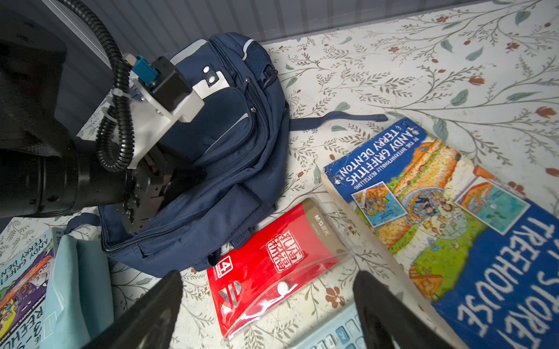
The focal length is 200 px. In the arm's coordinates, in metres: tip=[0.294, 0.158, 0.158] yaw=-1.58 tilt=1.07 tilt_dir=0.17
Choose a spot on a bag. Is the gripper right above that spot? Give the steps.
Bag: pixel (233, 141)
Spot straight below the gripper: (309, 295)
Gap right in the picture ~ -0.076 m
Gap up in the picture ~ 0.168 m
Picture right, in the arm's axes = (cos(yaw), sin(yaw)) = (cos(-1.58), sin(-1.58)) = (-0.009, -1.000)
Picture up, in the arm's axes = (-sin(yaw), cos(yaw)) = (1.000, -0.009)
Move = gap right * picture right + gap up * picture up = -0.076 * (-0.009, -1.000) + 0.168 * (1.000, -0.009) = (0.169, 0.074) m
Goal = tip + move = (0.294, 0.158) + (0.169, 0.074) = (0.463, 0.232) m
Distance to move = sqrt(0.169**2 + 0.074**2) = 0.184 m
Lined up (within 0.02 m)? 0.184 >= 0.02, so no
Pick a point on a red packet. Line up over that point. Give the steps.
Red packet: pixel (295, 249)
Spot straight below the gripper: (309, 295)
Gap right in the picture ~ -0.010 m
Gap up in the picture ~ 0.043 m
Picture right, in the arm's axes = (cos(yaw), sin(yaw)) = (cos(-1.58), sin(-1.58)) = (-0.009, -1.000)
Picture up, in the arm's axes = (-sin(yaw), cos(yaw)) = (1.000, -0.009)
Move = gap right * picture right + gap up * picture up = -0.010 * (-0.009, -1.000) + 0.043 * (1.000, -0.009) = (0.043, 0.010) m
Goal = tip + move = (0.294, 0.158) + (0.043, 0.010) = (0.337, 0.168) m
Distance to move = sqrt(0.043**2 + 0.010**2) = 0.044 m
Already lined up (within 0.02 m)? 0.044 >= 0.02, so no
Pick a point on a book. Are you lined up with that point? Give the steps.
Book: pixel (468, 240)
Spot straight below the gripper: (309, 295)
Gap right in the picture ~ 0.146 m
Gap up in the picture ~ 0.034 m
Picture right, in the arm's axes = (cos(yaw), sin(yaw)) = (cos(-1.58), sin(-1.58)) = (-0.009, -1.000)
Picture up, in the arm's axes = (-sin(yaw), cos(yaw)) = (1.000, -0.009)
Move = gap right * picture right + gap up * picture up = 0.146 * (-0.009, -1.000) + 0.034 * (1.000, -0.009) = (0.033, -0.146) m
Goal = tip + move = (0.294, 0.158) + (0.033, -0.146) = (0.327, 0.012) m
Distance to move = sqrt(0.033**2 + (-0.146)**2) = 0.150 m
Lined up (within 0.02 m)? 0.150 >= 0.02, so no
